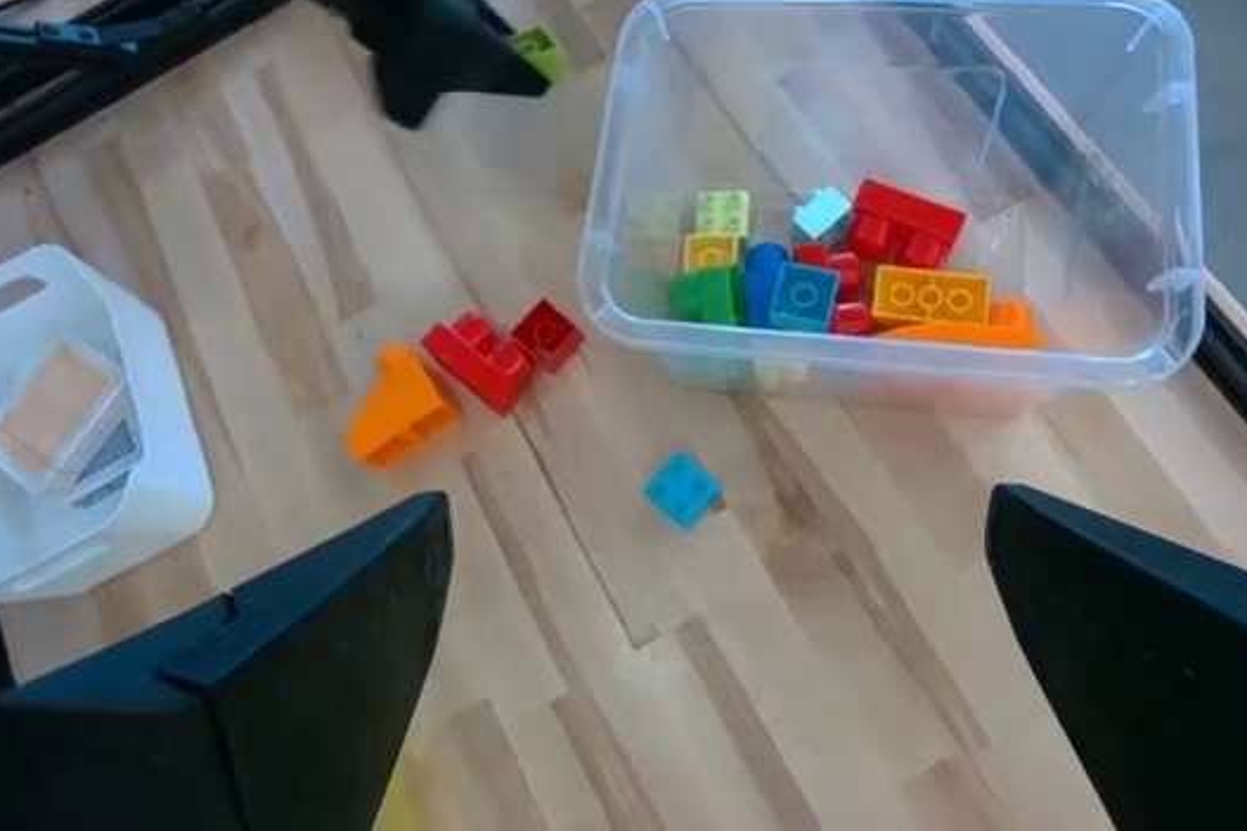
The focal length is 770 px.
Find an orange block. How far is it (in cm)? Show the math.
Location: (403, 415)
Edge pixels: (346, 437), (431, 376)
Span in the image = sqrt((431 - 346)^2 + (437 - 376)^2) = 105 px
Physical span ≈ 6.3 cm
Depth = focal length * physical span / span in the image = 770 * 6.3 / 105 = 46.2 cm
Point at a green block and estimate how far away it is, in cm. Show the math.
Location: (535, 46)
Edge pixels: (523, 32), (565, 74)
Span in the image = sqrt((565 - 523)^2 + (74 - 32)^2) = 59 px
Physical span ≈ 3.7 cm
Depth = focal length * physical span / span in the image = 770 * 3.7 / 59 = 48.3 cm
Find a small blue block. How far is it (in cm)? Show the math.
Location: (682, 491)
Edge pixels: (662, 512), (702, 468)
Span in the image = sqrt((702 - 662)^2 + (512 - 468)^2) = 59 px
Physical span ≈ 3.4 cm
Depth = focal length * physical span / span in the image = 770 * 3.4 / 59 = 44.4 cm
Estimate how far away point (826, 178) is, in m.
0.501
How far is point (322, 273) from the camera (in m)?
0.536
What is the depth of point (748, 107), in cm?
52.3
